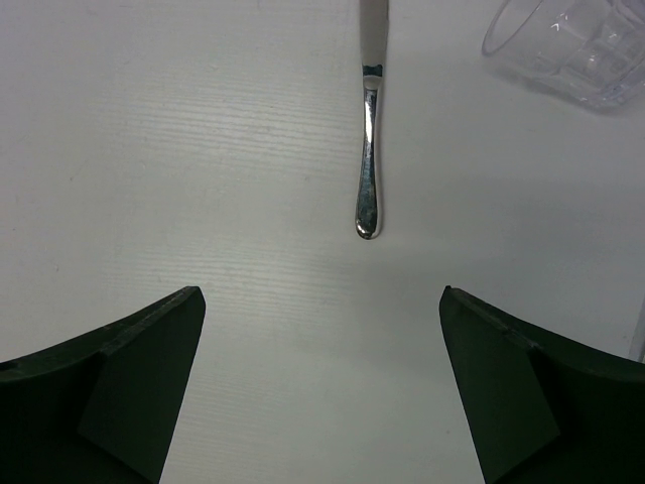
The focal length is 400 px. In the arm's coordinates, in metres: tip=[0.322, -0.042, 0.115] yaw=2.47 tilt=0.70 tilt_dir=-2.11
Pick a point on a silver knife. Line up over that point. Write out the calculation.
Silver knife: at (368, 196)
Where the gripper would land: (340, 243)
Gap right in the picture: about 0.018 m
Gap up in the picture: about 0.031 m
Picture right, in the arm's axes = (cos(yaw), sin(yaw)) = (cos(2.47), sin(2.47)) = (-0.783, 0.622)
Picture up, in the arm's axes = (-sin(yaw), cos(yaw)) = (-0.622, -0.783)
Move = gap right * picture right + gap up * picture up = 0.018 * (-0.783, 0.622) + 0.031 * (-0.622, -0.783) = (-0.033, -0.013) m
New position = tip + move = (0.322, -0.042) + (-0.033, -0.013) = (0.289, -0.055) m
Distance to move = sqrt((-0.033)^2 + (-0.013)^2) = 0.035 m
Lined up to begin with (within 0.02 m)? 0.035 >= 0.02, so no
